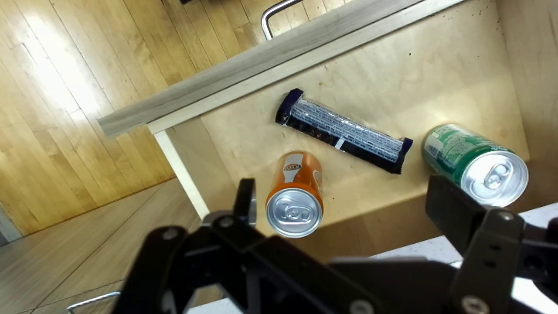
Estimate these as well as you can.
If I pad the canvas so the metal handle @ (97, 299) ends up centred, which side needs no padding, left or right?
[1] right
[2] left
1
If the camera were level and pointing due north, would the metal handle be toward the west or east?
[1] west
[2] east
1
